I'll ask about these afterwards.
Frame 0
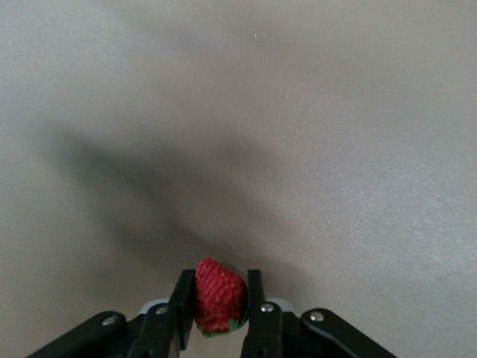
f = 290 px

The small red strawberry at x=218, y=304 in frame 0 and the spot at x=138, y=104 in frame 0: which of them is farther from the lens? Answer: spot at x=138, y=104 in frame 0
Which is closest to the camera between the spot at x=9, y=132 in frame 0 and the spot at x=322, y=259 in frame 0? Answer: spot at x=322, y=259 in frame 0
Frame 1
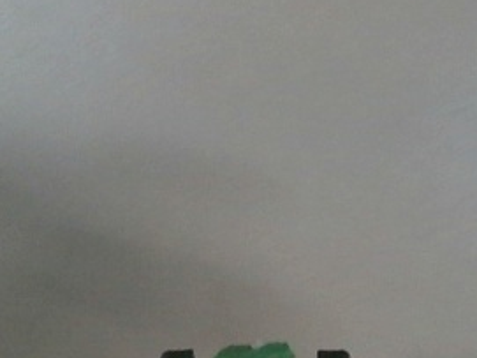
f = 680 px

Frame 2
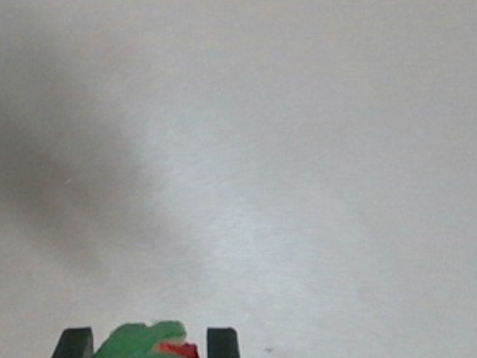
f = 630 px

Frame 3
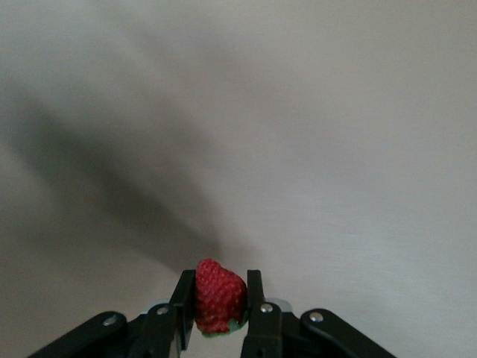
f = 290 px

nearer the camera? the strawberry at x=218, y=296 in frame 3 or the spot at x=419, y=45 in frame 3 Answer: strawberry at x=218, y=296 in frame 3
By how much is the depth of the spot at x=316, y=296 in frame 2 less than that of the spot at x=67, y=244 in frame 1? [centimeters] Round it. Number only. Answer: 5
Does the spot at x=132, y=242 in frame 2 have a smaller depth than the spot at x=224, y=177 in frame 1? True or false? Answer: true
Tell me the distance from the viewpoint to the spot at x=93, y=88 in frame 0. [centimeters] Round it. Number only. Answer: 18
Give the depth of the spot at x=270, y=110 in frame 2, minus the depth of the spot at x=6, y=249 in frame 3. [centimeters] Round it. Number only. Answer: 8
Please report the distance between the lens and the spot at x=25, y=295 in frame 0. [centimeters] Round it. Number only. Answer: 19
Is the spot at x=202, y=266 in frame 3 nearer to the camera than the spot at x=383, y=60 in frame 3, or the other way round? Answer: spot at x=202, y=266 in frame 3
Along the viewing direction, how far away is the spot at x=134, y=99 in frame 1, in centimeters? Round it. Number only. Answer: 32
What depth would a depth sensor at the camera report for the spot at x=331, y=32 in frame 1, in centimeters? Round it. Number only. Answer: 31
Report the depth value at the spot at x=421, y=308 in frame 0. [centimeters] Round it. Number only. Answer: 15
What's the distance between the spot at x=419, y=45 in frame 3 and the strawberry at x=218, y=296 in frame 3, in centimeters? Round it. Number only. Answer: 21
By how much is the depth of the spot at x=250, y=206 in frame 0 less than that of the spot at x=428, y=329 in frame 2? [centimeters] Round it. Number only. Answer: 13
